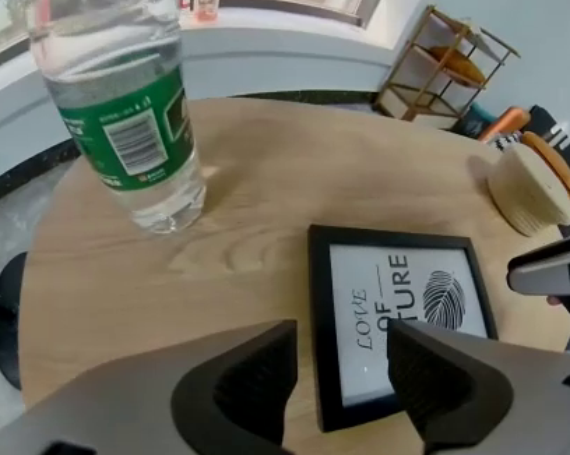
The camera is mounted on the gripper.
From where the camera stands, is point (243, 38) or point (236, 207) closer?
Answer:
Point (236, 207)
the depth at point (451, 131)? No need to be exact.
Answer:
~1.43 m
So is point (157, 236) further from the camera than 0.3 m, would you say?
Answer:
No
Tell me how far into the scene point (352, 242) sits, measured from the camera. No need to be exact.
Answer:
~0.20 m
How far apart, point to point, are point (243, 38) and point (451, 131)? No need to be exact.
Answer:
~1.84 m
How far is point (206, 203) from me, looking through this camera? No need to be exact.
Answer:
~0.20 m
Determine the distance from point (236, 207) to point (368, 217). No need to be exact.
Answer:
~0.13 m
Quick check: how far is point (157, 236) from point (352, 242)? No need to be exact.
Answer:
~0.18 m
